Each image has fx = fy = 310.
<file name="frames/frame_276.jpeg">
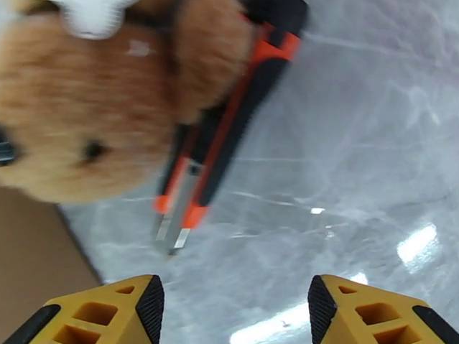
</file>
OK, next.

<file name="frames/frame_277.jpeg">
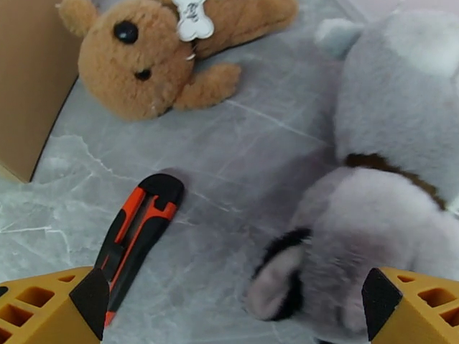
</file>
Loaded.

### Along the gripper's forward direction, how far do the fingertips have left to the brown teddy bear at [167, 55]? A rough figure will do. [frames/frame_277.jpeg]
Along the gripper's pointing direction, the brown teddy bear at [167, 55] lies ahead of the fingertips by 181 mm.

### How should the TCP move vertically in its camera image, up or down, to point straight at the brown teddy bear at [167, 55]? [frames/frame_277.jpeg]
In my own camera frame, to point at the brown teddy bear at [167, 55] I have to go up.

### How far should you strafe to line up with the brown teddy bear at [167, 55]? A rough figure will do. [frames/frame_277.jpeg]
Seen from the wrist camera, the brown teddy bear at [167, 55] is offset from the fingertips by 56 mm left.

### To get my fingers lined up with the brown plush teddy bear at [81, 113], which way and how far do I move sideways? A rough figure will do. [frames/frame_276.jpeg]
The off-center distance of the brown plush teddy bear at [81, 113] from the gripper centerline is 60 mm left.

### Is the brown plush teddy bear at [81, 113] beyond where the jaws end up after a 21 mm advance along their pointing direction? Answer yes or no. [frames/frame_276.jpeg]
yes

